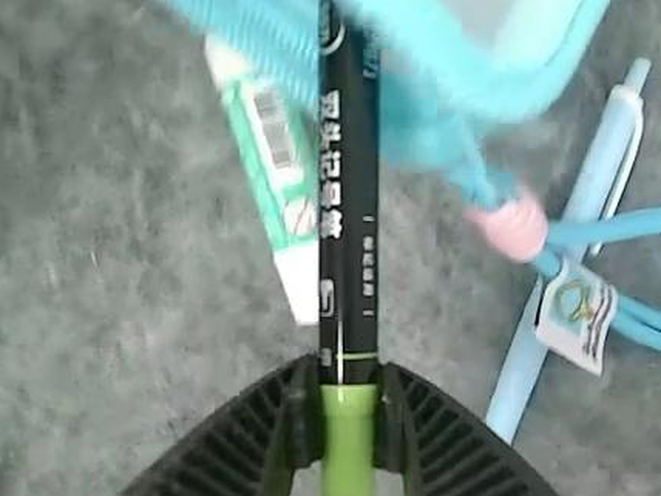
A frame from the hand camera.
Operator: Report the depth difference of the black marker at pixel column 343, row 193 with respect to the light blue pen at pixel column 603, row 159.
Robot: -80 millimeters.
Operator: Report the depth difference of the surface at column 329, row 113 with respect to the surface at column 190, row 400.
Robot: -88 millimeters.
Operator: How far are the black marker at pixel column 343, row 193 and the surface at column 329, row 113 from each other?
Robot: 15 millimeters.
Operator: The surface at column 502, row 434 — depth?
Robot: 216 millimeters.
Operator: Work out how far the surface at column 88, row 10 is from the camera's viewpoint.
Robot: 207 millimeters.
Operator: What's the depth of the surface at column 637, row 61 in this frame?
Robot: 208 millimeters.
